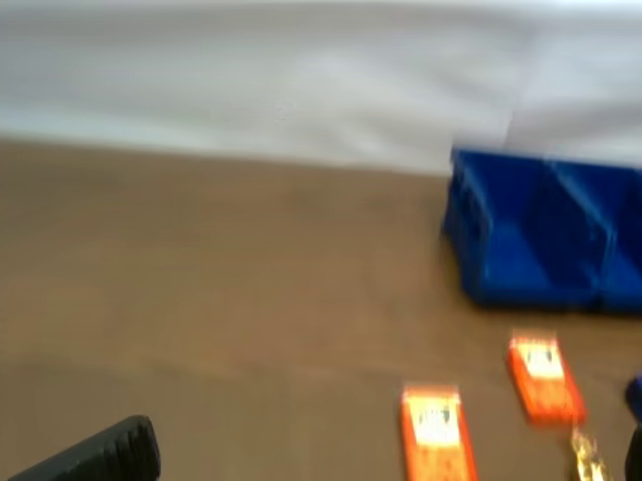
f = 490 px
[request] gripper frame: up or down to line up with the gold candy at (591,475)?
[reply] For pointing at the gold candy at (591,475), the required vertical shift in the gripper's frame is down.
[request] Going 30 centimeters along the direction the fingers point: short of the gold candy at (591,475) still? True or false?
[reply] False.
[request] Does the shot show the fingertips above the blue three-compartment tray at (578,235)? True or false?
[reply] False.
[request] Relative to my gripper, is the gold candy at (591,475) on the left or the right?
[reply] Easy: right.
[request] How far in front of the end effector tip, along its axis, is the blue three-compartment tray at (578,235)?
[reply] 316 millimeters more.
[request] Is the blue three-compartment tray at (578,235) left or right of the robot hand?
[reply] Right!
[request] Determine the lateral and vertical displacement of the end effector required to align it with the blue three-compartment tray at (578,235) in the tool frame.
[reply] Move the gripper 143 millimeters right and 80 millimeters down.
